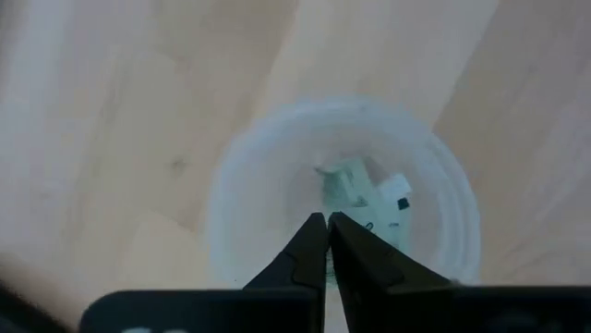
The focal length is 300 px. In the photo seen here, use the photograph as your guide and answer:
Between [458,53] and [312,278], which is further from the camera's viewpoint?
[458,53]

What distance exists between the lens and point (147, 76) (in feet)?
0.619

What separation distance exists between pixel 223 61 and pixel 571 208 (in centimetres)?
20.0

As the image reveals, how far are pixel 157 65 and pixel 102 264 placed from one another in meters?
0.141

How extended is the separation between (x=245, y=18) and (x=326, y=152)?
9.1 centimetres

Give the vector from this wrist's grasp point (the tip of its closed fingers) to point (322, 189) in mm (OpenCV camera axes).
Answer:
(4, -8, 61)

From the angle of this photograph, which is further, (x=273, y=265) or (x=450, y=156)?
(x=450, y=156)

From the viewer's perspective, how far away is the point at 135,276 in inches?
7.91

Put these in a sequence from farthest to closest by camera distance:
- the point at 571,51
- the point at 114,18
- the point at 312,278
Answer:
1. the point at 114,18
2. the point at 571,51
3. the point at 312,278

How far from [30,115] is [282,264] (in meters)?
0.240

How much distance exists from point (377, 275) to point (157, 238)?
17.3 centimetres

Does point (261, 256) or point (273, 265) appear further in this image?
point (261, 256)

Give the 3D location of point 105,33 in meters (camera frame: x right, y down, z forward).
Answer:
(-0.125, -0.088, 0.193)

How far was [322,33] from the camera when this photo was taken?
0.540ft

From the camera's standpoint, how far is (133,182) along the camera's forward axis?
0.196 meters

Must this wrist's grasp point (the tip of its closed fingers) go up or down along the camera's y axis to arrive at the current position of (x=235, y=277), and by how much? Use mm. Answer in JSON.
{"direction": "down", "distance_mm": 48}

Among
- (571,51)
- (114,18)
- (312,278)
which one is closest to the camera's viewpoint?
(312,278)

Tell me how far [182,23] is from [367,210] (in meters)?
0.157

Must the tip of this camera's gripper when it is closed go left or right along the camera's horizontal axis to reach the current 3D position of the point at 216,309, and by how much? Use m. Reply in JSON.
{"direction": "left", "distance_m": 0.020}

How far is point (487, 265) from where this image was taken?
15.6cm

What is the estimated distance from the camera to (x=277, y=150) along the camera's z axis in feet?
0.573

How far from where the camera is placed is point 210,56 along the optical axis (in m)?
0.179

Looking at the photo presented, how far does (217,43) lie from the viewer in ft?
0.583

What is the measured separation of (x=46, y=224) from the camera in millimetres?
213

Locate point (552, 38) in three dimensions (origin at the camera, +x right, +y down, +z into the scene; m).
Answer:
(0.123, -0.063, 0.143)

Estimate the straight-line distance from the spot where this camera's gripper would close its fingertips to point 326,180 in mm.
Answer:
62

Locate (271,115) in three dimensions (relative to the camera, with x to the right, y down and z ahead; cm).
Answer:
(-1.6, -3.2, 17.4)
